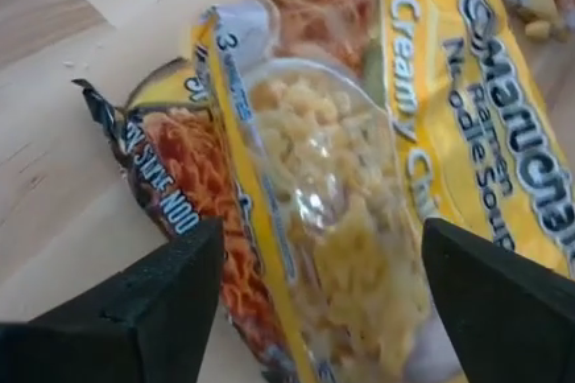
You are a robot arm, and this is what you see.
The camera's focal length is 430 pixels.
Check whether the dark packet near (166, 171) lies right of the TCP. no
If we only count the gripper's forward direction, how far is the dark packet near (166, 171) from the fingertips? 0.8 in
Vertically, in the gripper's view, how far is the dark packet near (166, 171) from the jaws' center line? up by 0.4 in
